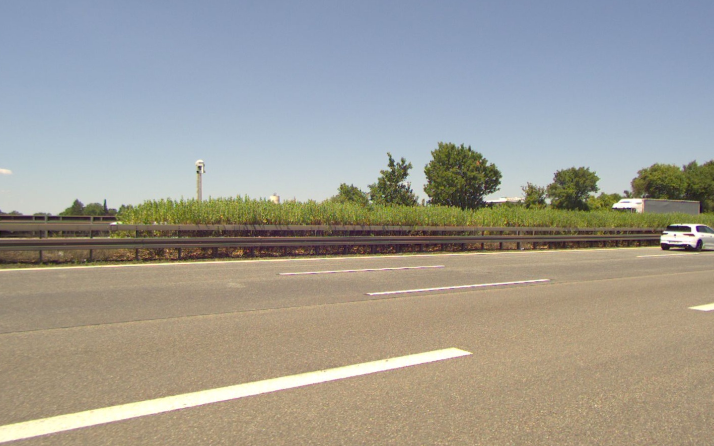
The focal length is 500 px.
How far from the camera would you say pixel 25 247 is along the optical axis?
1396 centimetres

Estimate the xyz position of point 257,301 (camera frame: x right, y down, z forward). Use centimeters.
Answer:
(-171, 128, 837)

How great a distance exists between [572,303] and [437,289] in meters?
2.51

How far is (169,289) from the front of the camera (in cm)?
918

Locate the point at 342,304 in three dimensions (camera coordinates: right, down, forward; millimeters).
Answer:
(-255, 1313, 8284)

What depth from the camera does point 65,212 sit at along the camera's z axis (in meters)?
16.2

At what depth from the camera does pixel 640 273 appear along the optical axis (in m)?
14.7

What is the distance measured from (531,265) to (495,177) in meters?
43.4

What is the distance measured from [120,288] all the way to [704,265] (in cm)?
1793

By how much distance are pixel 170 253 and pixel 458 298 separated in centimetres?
1036

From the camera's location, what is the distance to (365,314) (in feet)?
24.7

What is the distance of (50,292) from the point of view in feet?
27.7

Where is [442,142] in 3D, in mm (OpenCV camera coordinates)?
(9499, -8721, 56693)

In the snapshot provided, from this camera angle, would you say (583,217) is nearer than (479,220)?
No

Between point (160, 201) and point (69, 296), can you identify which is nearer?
point (69, 296)

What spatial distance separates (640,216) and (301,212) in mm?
25304

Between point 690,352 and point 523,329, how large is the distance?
1.80 metres

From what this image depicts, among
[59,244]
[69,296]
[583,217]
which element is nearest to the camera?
[69,296]

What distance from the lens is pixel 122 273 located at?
11.1m

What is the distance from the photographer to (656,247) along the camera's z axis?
1063 inches

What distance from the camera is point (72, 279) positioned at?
33.6 ft

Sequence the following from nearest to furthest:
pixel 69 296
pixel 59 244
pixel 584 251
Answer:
pixel 69 296
pixel 59 244
pixel 584 251

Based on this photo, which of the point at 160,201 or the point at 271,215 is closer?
the point at 160,201
